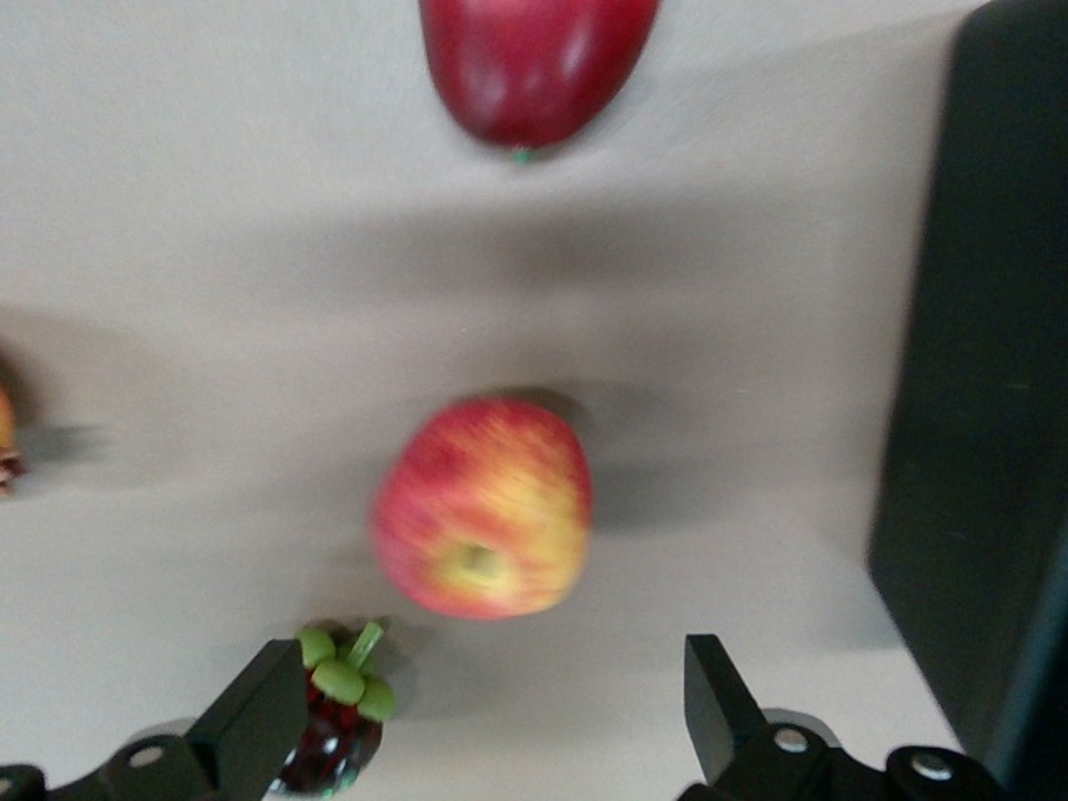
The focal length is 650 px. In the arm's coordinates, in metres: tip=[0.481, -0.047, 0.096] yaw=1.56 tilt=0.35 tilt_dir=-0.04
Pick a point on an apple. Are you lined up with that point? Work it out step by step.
Apple: at (483, 508)
Spot straight below the gripper: (505, 564)
Error right in the picture: about -0.006 m
Error up in the picture: about 0.018 m
Picture right, in the arm's axes = (cos(yaw), sin(yaw)) = (cos(1.56), sin(1.56)) = (0.011, 1.000)
Picture up, in the arm's axes = (-sin(yaw), cos(yaw)) = (-1.000, 0.011)
Move = error right * picture right + error up * picture up = -0.006 * (0.011, 1.000) + 0.018 * (-1.000, 0.011) = (-0.018, -0.006) m
New position = tip + move = (0.481, -0.047) + (-0.018, -0.006) = (0.463, -0.053) m
Length of the move = sqrt((-0.018)^2 + (-0.006)^2) = 0.019 m
Lined up (within 0.02 m)? 0.019 < 0.02, so yes
